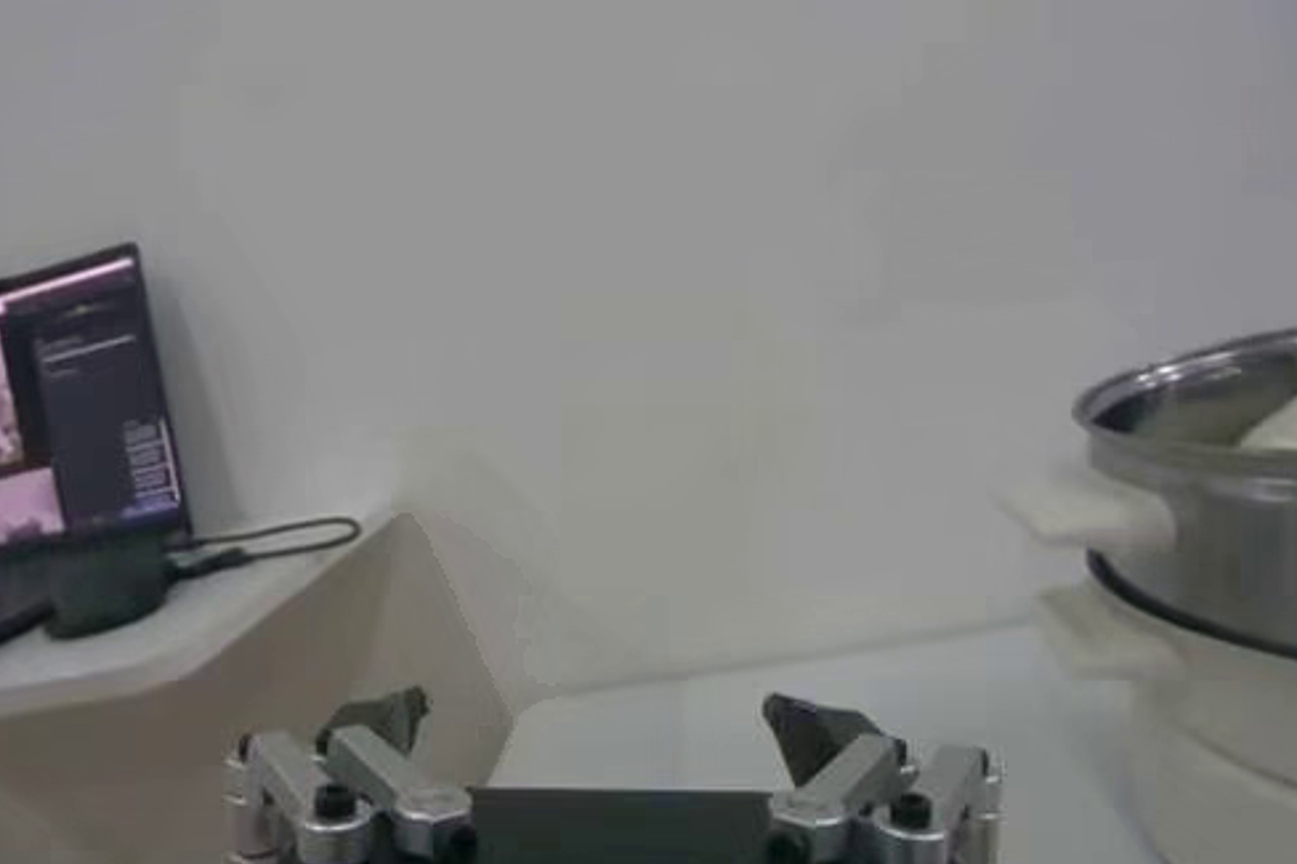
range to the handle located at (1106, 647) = 369 mm
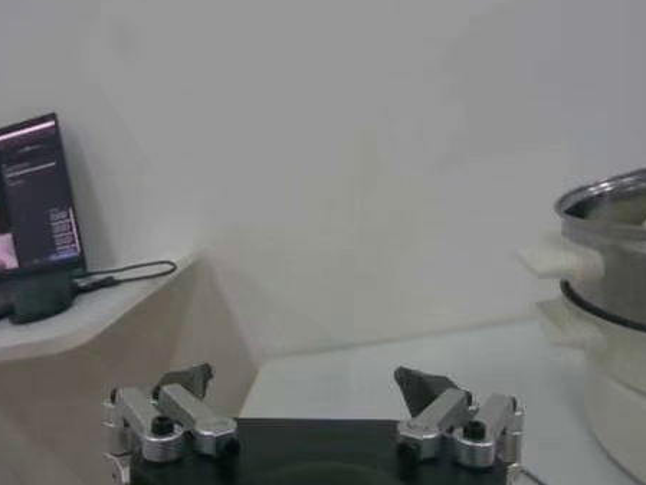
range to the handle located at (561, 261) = 358 mm
